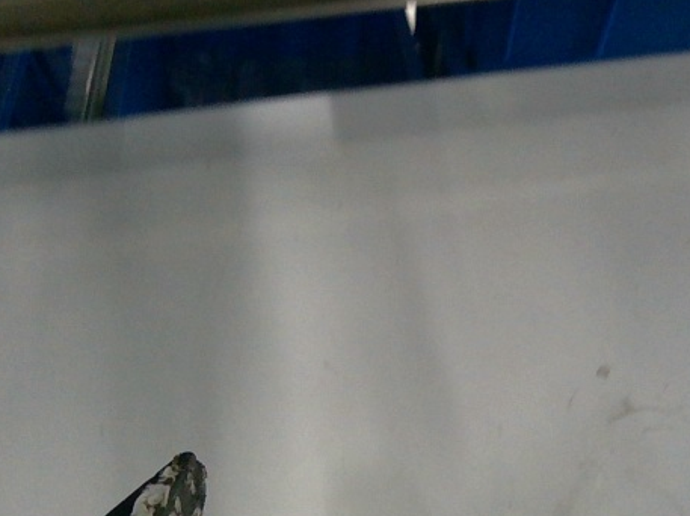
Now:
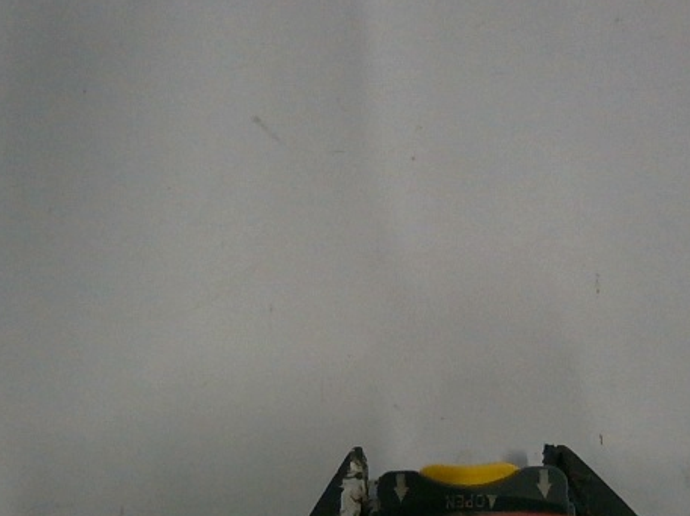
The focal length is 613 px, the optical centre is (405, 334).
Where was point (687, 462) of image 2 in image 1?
[552, 512]
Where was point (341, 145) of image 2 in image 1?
[369, 374]
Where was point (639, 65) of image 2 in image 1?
[509, 318]
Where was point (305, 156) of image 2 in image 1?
[352, 382]
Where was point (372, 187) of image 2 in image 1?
[386, 394]
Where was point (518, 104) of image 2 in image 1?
[453, 344]
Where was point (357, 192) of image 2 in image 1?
[379, 397]
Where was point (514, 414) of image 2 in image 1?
[468, 498]
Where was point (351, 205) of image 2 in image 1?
[377, 405]
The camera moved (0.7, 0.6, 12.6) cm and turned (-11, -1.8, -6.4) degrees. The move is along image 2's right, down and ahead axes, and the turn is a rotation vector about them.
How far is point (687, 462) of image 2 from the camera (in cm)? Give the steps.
Match in image 1: (552, 512)
Lens distortion: small
Corrected for the turn = (552, 512) rotated by (11, 1.8, 6.4) degrees = (553, 406)
Shift in x = 553 − 687 = -134 px
Pixels from centre = 553 − 405 = 148 px
Depth = (focal length × move right − pixels from centre × move ahead) ÷ shift = (613 × 0.7 − 148 × 12.6) ÷ (-134) = (429.1 − 1864.8) ÷ (-134) = -1435.7 ÷ (-134) = 10.7 cm
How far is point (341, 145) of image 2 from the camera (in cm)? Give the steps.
Match in image 1: (369, 374)
Lens distortion: small
Corrected for the turn = (369, 374) rotated by (11, 1.8, 6.4) degrees = (390, 253)
Shift in y = 253 − 145 = 108 px
Pixels from centre = 253 − 334 = -81 px
Depth = (focal length × move down − pixels from centre × move ahead) ÷ shift = (613 × 0.6 − (-81) × 12.6) ÷ 108 = (367.8 − (-1020.6)) ÷ 108 = 1388.4 ÷ 108 = 12.9 cm
